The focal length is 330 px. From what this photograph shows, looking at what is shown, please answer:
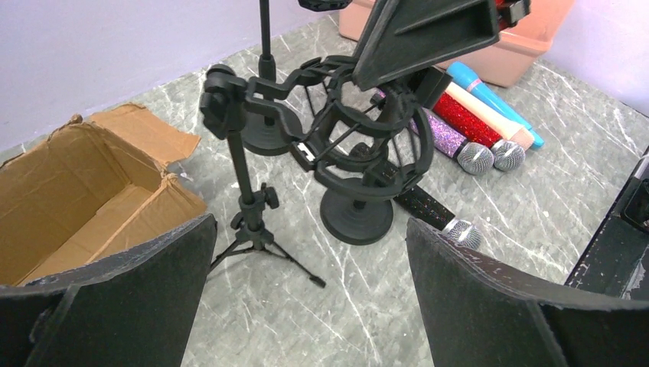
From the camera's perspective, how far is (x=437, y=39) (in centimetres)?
18.7

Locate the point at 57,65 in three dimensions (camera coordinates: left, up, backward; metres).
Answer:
(0.394, 0.178, -0.483)

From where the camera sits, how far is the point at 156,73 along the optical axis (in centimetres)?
59.4

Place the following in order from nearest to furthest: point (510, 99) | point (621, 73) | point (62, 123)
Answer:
point (62, 123), point (510, 99), point (621, 73)

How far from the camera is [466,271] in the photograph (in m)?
0.09

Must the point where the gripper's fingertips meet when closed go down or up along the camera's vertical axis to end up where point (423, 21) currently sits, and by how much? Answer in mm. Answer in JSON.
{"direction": "up", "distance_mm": 108}

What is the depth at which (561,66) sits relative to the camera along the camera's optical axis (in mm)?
827

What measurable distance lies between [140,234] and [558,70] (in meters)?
0.92

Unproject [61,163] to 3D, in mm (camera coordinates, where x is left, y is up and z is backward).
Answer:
(303, 26, -378)

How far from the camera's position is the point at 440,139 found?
0.56 meters

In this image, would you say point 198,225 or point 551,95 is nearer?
point 198,225

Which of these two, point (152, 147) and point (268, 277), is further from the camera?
point (268, 277)

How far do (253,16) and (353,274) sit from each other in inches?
21.23

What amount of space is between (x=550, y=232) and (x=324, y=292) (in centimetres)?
37.5

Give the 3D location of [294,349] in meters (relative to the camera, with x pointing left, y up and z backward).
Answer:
(0.035, -0.194, -0.390)

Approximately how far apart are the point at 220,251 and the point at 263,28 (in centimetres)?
29.4

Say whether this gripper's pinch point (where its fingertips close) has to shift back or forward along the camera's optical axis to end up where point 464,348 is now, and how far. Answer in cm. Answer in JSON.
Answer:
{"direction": "back", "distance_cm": 6.2}

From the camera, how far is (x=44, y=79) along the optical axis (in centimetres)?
48.3

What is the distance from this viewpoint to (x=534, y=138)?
1.957ft

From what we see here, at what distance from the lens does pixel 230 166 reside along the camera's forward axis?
0.53 metres

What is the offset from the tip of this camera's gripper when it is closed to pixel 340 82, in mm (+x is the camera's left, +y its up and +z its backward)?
(-16, 78, -44)

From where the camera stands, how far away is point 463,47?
18.4 cm

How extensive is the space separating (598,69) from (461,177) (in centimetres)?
53.8

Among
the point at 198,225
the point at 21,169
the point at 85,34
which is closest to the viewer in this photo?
the point at 198,225

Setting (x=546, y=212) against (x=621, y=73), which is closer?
(x=546, y=212)

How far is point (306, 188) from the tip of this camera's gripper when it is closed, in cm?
36.8
